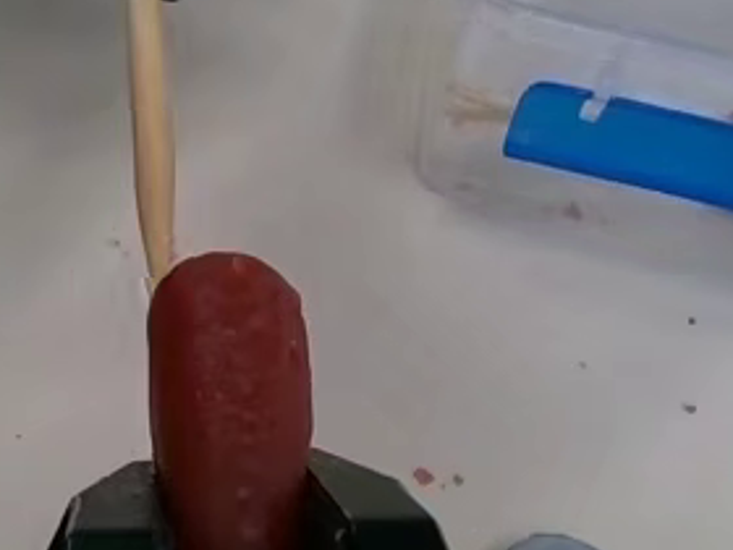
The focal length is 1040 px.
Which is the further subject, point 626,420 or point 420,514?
point 626,420

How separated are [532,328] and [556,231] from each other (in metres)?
0.038

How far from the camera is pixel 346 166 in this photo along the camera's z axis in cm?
29.9

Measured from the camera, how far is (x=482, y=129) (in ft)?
1.016

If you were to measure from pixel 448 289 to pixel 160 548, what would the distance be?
21.1 centimetres

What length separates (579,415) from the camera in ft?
0.862

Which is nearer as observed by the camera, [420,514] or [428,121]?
[420,514]

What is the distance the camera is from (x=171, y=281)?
0.096 m

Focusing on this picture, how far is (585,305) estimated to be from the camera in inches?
11.33

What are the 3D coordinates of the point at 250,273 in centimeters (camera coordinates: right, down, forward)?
(-1.1, 0.0, 9.6)

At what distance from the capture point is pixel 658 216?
31.9 cm

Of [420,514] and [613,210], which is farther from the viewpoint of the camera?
[613,210]

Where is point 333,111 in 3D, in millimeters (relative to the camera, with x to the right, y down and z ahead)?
(-10, -47, 314)

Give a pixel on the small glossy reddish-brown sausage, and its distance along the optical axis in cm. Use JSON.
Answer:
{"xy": [231, 454], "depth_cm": 8.3}

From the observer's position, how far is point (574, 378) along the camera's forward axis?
0.270m

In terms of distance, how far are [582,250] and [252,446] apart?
228mm

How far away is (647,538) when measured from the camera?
0.242 metres

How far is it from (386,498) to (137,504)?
19 mm
